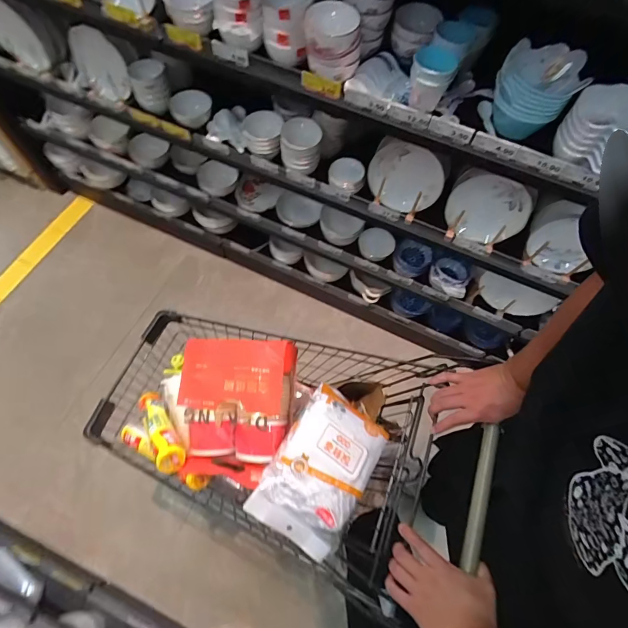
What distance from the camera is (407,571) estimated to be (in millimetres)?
569

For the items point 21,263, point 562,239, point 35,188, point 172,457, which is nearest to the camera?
point 172,457

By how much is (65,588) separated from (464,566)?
117.2 centimetres

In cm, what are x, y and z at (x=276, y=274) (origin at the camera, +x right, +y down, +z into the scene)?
(-16.7, -17.6, 167.3)

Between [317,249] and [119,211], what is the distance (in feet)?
3.529

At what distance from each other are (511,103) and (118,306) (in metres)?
1.562

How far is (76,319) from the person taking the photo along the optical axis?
161.3cm

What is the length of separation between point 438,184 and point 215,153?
2.290 feet

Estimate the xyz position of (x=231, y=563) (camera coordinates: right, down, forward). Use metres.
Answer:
(-0.293, 0.886, 1.343)

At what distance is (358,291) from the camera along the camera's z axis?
155.9cm

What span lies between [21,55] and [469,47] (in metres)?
1.394

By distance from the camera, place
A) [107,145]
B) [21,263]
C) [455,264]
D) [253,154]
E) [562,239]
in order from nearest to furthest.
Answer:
[562,239] → [253,154] → [455,264] → [107,145] → [21,263]

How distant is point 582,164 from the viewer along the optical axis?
0.783 metres

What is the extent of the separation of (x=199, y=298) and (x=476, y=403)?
128.4 cm

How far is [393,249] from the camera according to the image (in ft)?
4.335

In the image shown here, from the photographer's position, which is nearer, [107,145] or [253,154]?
[253,154]

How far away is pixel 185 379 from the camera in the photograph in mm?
776

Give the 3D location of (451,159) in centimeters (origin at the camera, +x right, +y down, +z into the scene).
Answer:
(35.7, -40.4, 98.3)

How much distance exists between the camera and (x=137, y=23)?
0.955 metres

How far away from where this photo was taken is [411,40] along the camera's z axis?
0.975 m

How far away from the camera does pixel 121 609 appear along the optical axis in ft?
3.673

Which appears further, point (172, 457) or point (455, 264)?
point (455, 264)

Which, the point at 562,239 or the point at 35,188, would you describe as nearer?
the point at 562,239
